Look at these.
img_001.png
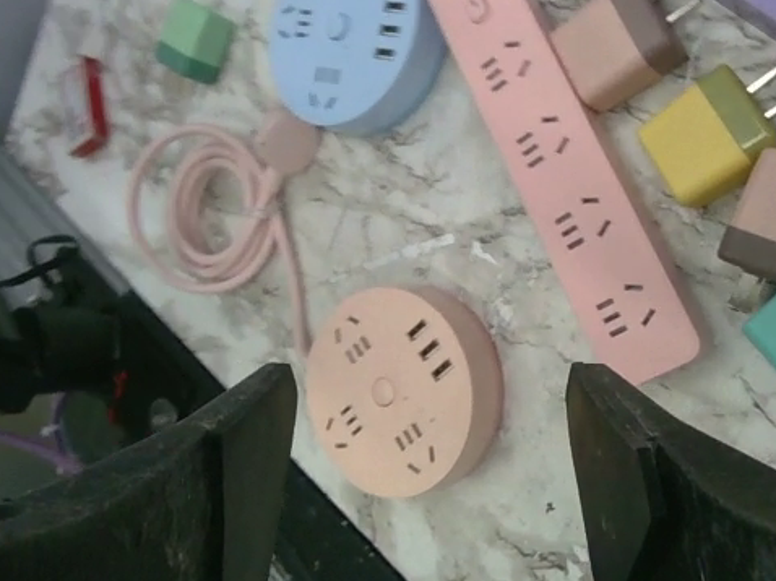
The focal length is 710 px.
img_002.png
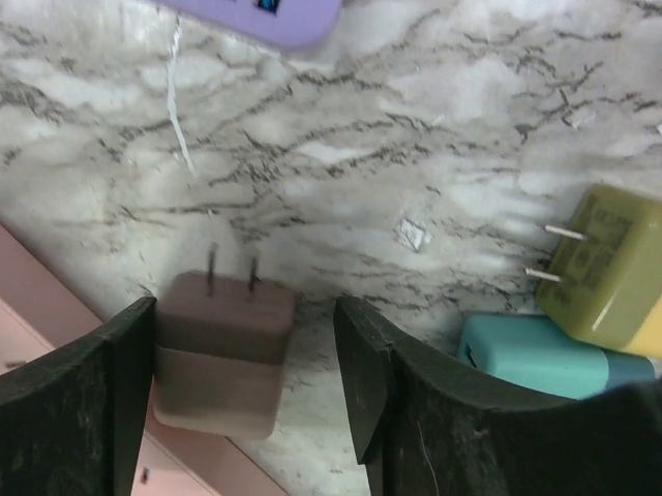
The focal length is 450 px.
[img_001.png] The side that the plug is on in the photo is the right.
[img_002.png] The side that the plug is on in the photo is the right.
